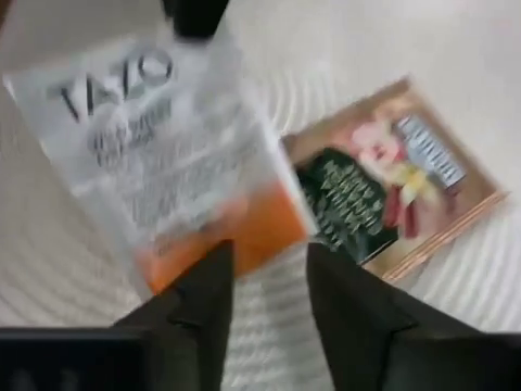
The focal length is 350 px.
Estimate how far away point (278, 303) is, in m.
0.116
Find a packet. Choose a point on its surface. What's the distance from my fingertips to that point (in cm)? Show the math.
Where the fingertips would meet: at (278, 259), depth ≈ 11.0 cm
Packet: at (398, 190), depth ≈ 13.5 cm
Forward = object depth - fingertip depth = 13.5 - 11.0 = 2.5 cm
Right of the fingertips ≈ 4.9 cm
Down from the fingertips ≈ -2.2 cm
Straight-line distance = √(forward² + right² + down²) = √(2.5² + 4.9² + (-2.2)²) = 5.9 cm
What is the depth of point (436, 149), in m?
0.144
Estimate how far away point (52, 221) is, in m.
0.115
